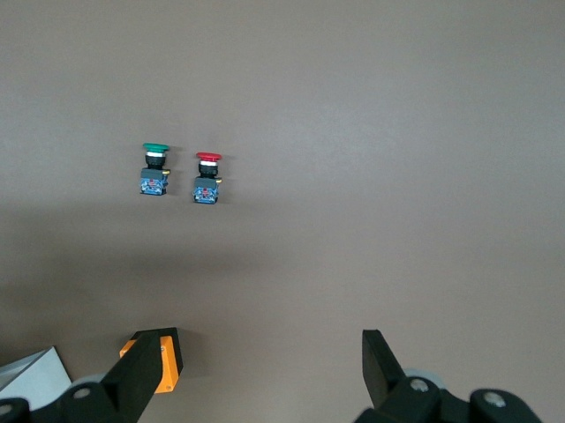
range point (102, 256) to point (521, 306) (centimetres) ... 72.7
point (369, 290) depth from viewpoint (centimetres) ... 58.6
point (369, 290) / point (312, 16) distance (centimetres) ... 45.2
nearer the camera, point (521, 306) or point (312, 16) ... point (312, 16)
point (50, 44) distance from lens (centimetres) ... 51.4
